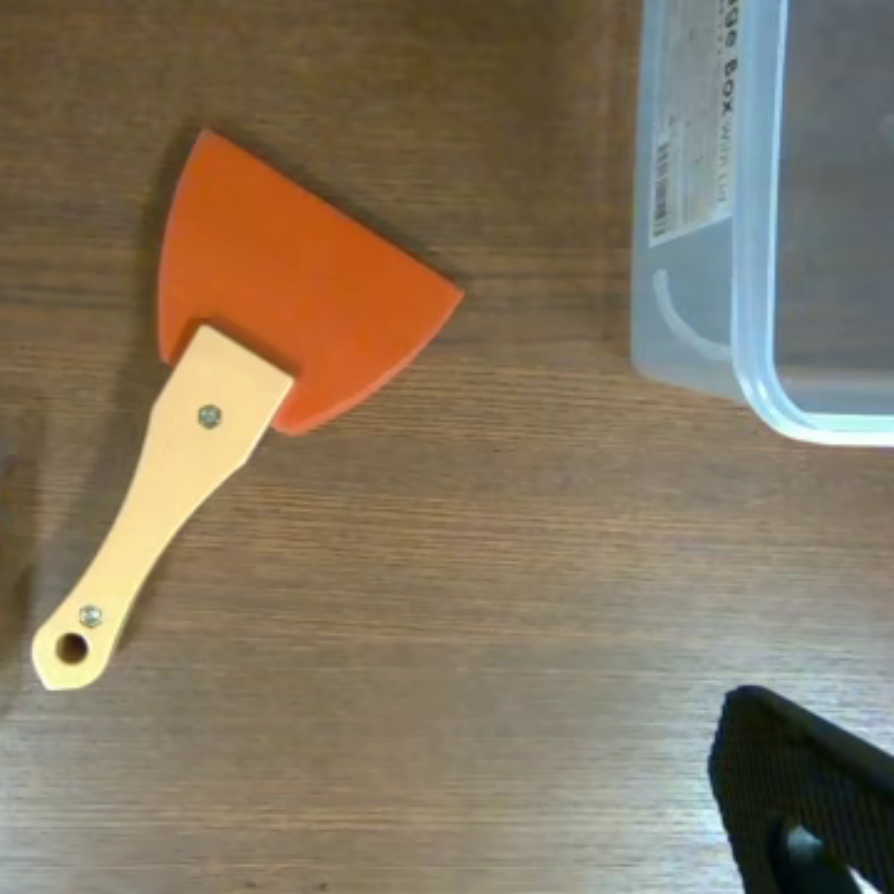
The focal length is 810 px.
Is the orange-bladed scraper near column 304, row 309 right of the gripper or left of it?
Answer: left
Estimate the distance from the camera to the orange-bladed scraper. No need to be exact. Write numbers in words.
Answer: twenty-six centimetres
